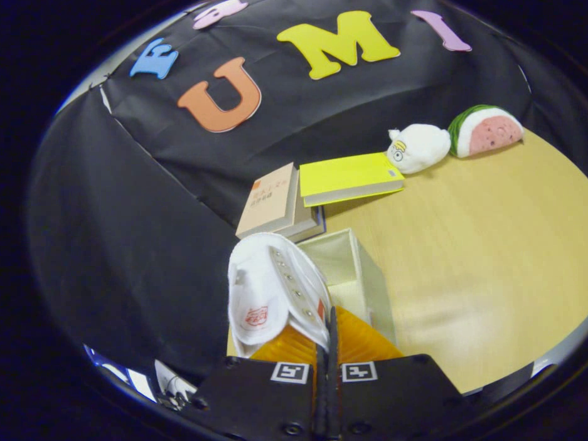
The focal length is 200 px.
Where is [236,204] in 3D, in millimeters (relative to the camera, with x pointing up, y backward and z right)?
(91, -961, -285)

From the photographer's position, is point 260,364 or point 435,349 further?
point 435,349

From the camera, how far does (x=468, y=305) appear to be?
0.687ft

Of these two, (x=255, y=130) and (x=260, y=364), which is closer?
(x=260, y=364)

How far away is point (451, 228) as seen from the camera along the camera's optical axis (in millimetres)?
326

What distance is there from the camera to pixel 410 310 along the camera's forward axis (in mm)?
279

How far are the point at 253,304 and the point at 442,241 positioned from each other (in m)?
0.378

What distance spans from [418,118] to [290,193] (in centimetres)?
60.6

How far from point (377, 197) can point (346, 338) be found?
1.601 feet

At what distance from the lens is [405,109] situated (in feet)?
1.820

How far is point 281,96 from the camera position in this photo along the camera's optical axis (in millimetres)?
588

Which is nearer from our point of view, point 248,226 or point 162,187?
point 248,226

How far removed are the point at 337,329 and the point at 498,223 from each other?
1.365ft

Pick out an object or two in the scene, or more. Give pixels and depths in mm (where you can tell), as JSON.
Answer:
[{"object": "storage box", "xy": [353, 277]}, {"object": "white plush toy", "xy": [418, 147], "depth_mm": 411}, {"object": "watermelon plush", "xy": [485, 130]}, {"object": "yellow book", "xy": [351, 177], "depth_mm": 484}, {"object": "tan book", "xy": [272, 205], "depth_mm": 509}, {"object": "white shoe", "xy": [272, 290]}]

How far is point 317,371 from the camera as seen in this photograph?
6.6cm

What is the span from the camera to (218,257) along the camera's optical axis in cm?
91.2

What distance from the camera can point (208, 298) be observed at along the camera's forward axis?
2.640ft

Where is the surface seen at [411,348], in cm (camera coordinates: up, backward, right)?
(-24.7, -22.5, 18.3)
